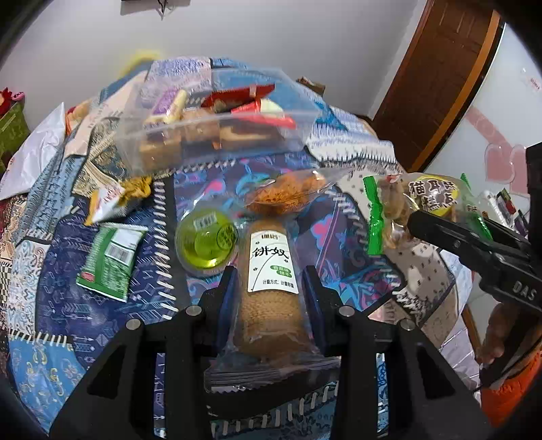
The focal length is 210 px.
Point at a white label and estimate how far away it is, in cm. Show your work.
Location: (270, 266)
Edge pixels: (249, 260), (291, 262)
Size in pixels = sqrt((291 - 249)**2 + (262 - 260)**2) = 42 px
Actual size ~ 2.4 cm
Depth = focal length * actual size / size in pixels = 210 * 2.4 / 42 = 12.0 cm
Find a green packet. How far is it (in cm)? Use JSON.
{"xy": [106, 272], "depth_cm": 13.3}
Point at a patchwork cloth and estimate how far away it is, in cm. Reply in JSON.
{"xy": [392, 286], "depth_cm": 17.6}
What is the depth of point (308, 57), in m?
1.20
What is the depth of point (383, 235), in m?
0.13
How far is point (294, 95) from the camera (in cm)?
28.1
